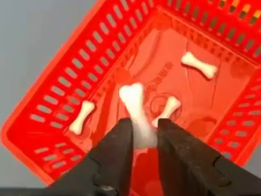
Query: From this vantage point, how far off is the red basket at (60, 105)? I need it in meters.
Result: 0.190 m.
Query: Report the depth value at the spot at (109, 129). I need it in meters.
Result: 0.206 m.
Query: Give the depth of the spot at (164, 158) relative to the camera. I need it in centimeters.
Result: 10.0 cm.
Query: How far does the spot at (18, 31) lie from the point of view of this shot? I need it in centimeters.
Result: 23.4 cm.
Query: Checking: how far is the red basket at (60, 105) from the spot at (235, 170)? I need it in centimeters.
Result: 14.1 cm.
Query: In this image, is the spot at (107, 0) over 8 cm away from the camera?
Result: Yes.
